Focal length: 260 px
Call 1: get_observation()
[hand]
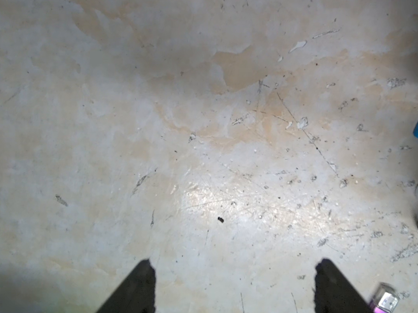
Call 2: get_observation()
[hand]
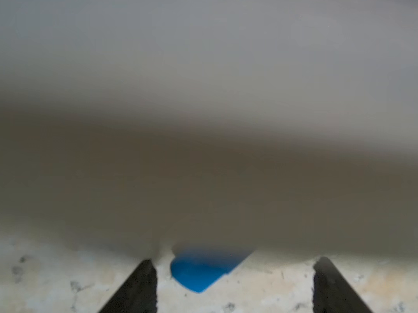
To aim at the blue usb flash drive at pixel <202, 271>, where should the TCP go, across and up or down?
Left: 1.7 cm / down: 0.6 cm
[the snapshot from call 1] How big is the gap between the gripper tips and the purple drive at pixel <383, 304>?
19.7 cm
